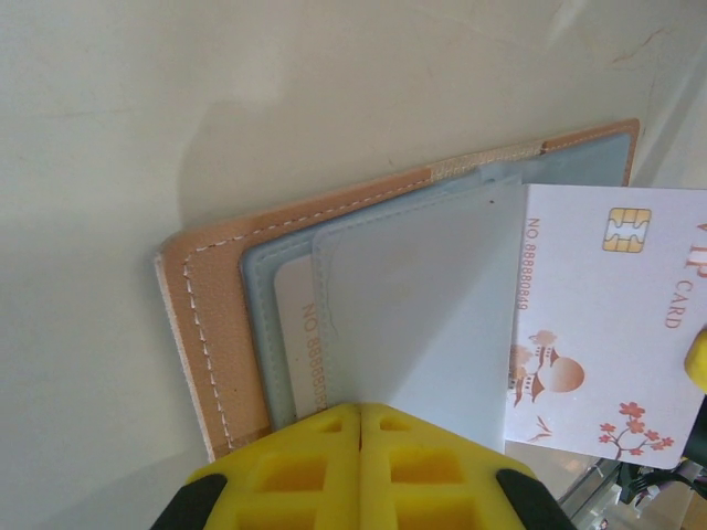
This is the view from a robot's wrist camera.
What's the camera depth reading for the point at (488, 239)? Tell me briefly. The point at (488, 239) is at a depth of 0.109 metres.
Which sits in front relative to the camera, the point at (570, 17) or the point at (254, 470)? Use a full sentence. Looking at the point at (570, 17) and the point at (254, 470), the camera sits closer to the point at (254, 470).
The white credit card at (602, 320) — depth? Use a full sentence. The estimated depth of the white credit card at (602, 320) from the camera is 0.117 metres.
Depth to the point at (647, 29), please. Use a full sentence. The distance between the lens and the point at (647, 29) is 0.144 metres.
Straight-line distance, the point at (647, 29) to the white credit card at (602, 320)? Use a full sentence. The 3D distance between the point at (647, 29) and the white credit card at (602, 320) comes to 0.102 metres.
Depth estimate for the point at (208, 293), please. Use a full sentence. From the look of it, the point at (208, 293) is 0.069 metres from the camera.
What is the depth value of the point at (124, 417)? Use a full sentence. In camera coordinates, the point at (124, 417) has a depth of 0.071 metres.
